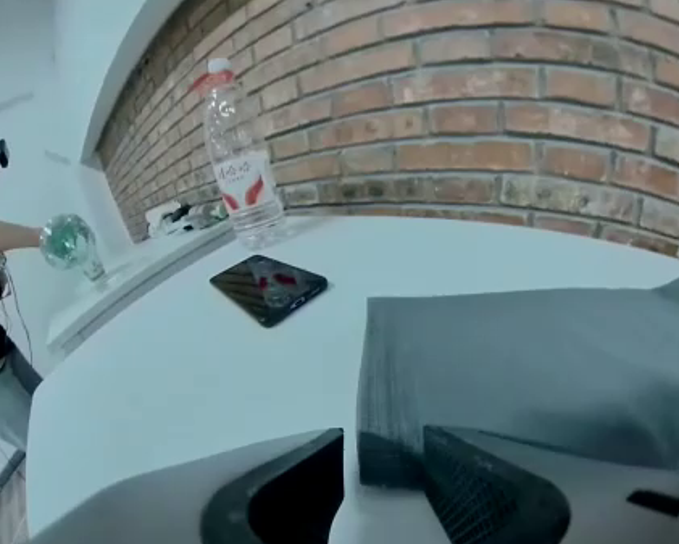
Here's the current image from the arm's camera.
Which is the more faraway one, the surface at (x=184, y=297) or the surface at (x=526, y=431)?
surface at (x=184, y=297)
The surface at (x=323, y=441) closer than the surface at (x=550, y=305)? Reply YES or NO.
YES
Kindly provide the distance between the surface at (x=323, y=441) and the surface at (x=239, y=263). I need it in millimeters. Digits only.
307
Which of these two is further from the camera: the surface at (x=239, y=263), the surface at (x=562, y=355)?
surface at (x=239, y=263)
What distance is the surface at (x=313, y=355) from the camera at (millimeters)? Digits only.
165
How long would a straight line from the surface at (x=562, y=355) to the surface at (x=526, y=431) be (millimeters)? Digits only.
56
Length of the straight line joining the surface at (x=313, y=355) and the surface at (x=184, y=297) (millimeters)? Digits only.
249
